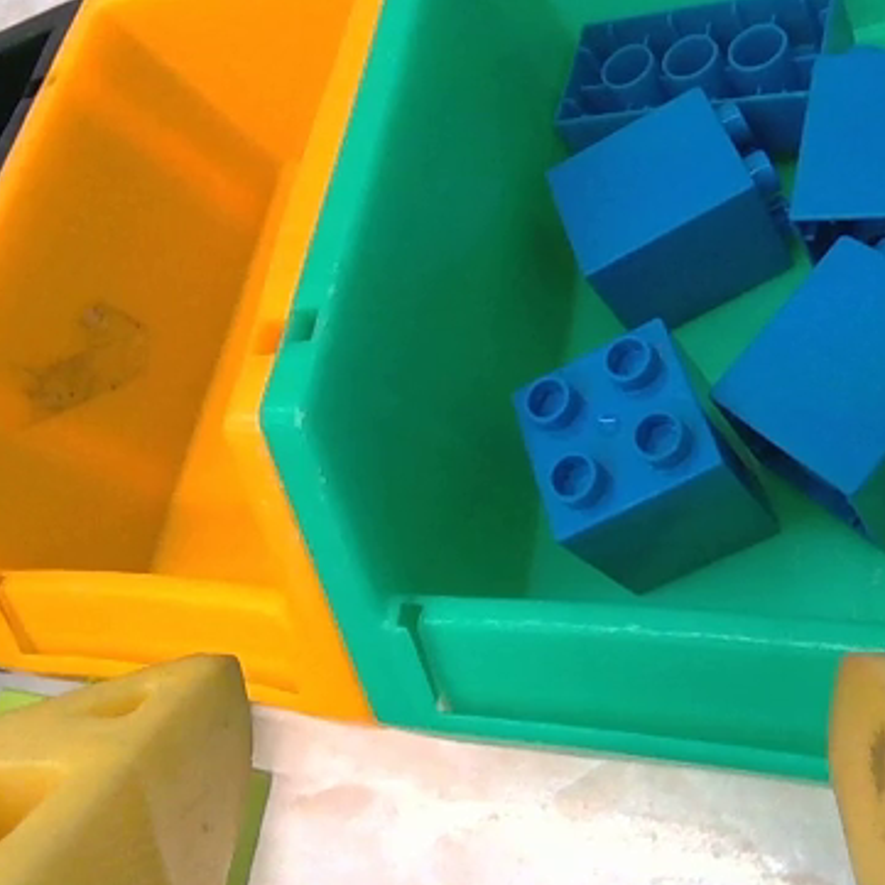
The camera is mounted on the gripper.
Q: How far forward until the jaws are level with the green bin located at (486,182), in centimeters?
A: 13.2 centimeters
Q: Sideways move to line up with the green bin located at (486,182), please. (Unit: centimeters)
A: left: 1.0 centimeters
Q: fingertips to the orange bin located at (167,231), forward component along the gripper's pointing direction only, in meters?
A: 0.200 meters
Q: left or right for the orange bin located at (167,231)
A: left
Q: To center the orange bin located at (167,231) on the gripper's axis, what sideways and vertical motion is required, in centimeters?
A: left: 10.7 centimeters, then down: 2.2 centimeters
